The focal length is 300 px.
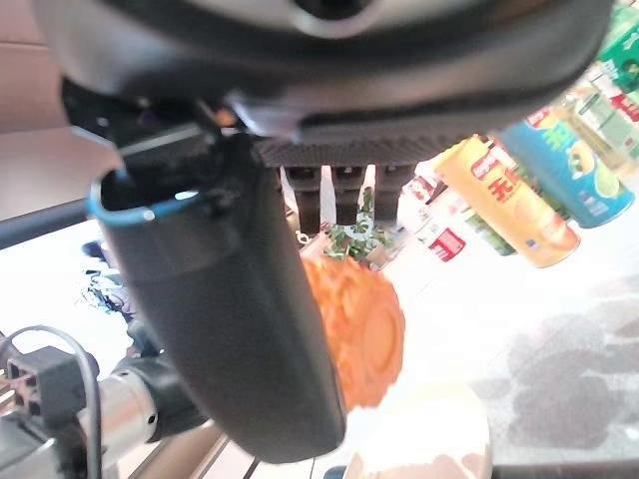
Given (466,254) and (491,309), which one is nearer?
(491,309)

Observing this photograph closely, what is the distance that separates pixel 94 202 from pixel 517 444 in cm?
34.5

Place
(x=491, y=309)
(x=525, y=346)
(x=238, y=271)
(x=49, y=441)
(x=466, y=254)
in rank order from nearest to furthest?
1. (x=238, y=271)
2. (x=49, y=441)
3. (x=525, y=346)
4. (x=491, y=309)
5. (x=466, y=254)

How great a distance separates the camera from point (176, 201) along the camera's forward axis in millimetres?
56

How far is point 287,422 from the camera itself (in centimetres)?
8.8

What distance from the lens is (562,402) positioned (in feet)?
0.856

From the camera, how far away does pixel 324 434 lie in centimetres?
9.6

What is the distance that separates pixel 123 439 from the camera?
23.8cm

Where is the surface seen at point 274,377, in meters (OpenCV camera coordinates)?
(-0.011, 0.034, 0.079)

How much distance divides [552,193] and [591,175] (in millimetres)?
37

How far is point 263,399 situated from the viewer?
8.2 cm

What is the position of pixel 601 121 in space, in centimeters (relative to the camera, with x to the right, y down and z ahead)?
(33.4, -14.8, 34.9)

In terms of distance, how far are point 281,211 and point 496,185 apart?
34.6 cm

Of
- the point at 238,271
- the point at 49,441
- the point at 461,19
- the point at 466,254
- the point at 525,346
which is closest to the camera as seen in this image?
the point at 461,19

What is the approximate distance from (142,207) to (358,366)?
102mm

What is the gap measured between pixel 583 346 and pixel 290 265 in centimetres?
33.7

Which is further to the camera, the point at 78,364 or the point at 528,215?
the point at 528,215

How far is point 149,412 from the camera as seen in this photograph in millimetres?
249

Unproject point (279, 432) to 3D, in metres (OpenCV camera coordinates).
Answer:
(-0.011, 0.055, 0.089)

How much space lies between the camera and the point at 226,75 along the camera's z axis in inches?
1.81

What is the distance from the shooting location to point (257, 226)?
6.5 centimetres

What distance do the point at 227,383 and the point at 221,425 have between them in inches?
0.74

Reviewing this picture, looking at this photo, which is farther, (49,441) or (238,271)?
(49,441)
